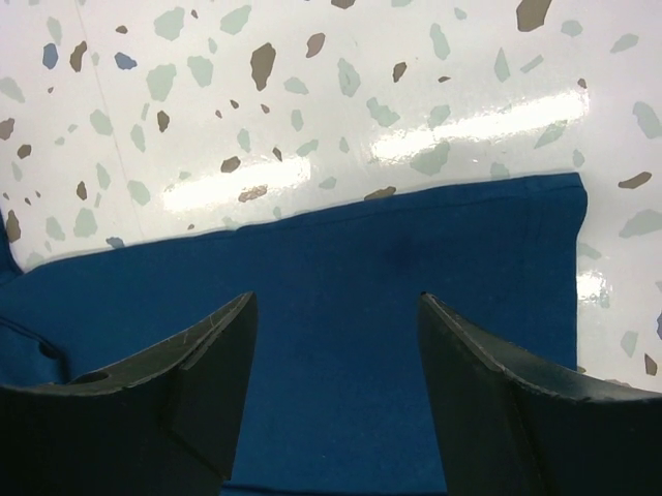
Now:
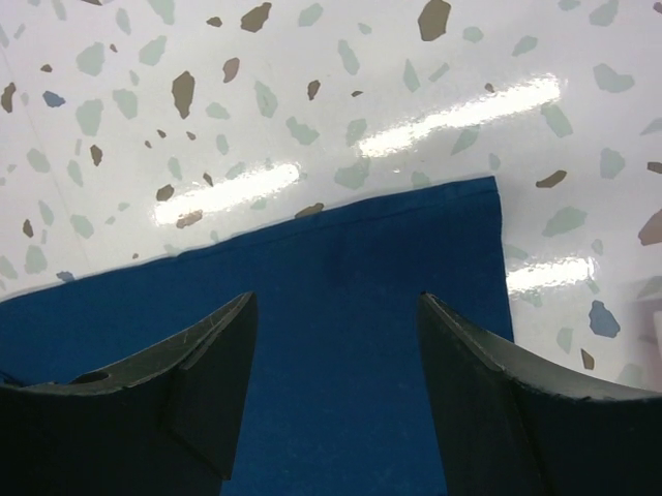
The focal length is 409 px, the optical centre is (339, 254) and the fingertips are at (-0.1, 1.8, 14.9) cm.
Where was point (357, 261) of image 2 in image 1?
[424, 248]
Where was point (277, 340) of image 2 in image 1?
[331, 322]
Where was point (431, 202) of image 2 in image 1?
[513, 193]
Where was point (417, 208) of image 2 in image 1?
[497, 198]
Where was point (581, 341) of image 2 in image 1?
[646, 346]
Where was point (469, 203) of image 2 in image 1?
[553, 197]
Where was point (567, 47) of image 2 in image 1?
out of view
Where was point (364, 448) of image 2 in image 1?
[408, 439]
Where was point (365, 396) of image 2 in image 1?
[416, 385]
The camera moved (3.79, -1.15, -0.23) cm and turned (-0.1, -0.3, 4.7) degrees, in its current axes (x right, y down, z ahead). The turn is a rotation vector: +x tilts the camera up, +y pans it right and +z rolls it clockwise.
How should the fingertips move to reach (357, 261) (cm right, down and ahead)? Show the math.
Match in image 1: (424, 248)
Lens distortion: small
Without the rotation = (424, 248) rotated by (0.1, 0.3, -4.7) degrees = (425, 240)
Disparity in x = 425 - 357 = 68 px
Pixels from centre = 425 - 339 = 86 px
Depth = (focal length × move right - pixels from centre × move ahead) / disparity = (409 × 3.79 - 86 × (-0.23)) / 68 = (1550.11 - (-19.78)) / 68 = 1569.89 / 68 = 23.1 cm
Right of the camera = (x - centre x) × depth / focal length = (357 - 339) × 23.1 / 409 = 1.0 cm
Down from the camera = (y - centre y) × depth / focal length = (261 - 254) × 23.1 / 409 = 0.4 cm
Offset = (right, down, depth) - fingertips = (1.0, 0.4, 23.1) - (-0.1, 1.8, 14.9) = (1.1, -1.4, 8.2) cm
Is that point where the fingertips would close? no
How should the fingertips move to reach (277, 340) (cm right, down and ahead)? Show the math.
Match in image 1: (331, 322)
Lens distortion: small
Without the rotation = (331, 322) rotated by (0.1, 0.3, -4.7) degrees = (339, 322)
Disparity in x = 339 - 277 = 62 px
Pixels from centre = 339 - 339 = 0 px
Depth = (focal length × move right - pixels from centre × move ahead) / disparity = (409 × 3.79 - 0 × (-0.23)) / 62 = (1550.11 - 0) / 62 = 1550.11 / 62 = 25.0 cm
Right of the camera = (x - centre x) × depth / focal length = (277 - 339) × 25.0 / 409 = -3.8 cm
Down from the camera = (y - centre y) × depth / focal length = (340 - 254) × 25.0 / 409 = 5.3 cm
Offset = (right, down, depth) - fingertips = (-3.8, 5.3, 25.0) - (-0.1, 1.8, 14.9) = (-3.7, 3.5, 10.1) cm
Is that point where the fingertips would close? no
